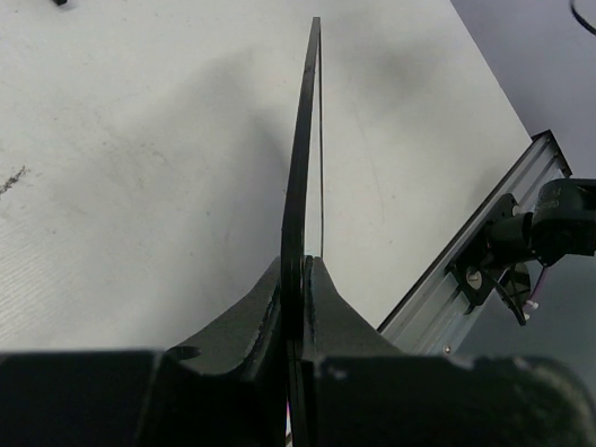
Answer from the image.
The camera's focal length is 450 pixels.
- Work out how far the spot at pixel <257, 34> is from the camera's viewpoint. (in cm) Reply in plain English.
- The camera is 48cm from the spot at pixel <257, 34>.
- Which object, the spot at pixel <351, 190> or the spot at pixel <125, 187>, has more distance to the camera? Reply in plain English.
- The more distant is the spot at pixel <351, 190>.
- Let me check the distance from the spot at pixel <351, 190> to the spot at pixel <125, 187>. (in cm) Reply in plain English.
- Close to 24cm.
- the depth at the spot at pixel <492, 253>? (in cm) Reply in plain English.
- It's about 58cm away.
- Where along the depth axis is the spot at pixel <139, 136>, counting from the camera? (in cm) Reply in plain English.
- The depth is 38cm.
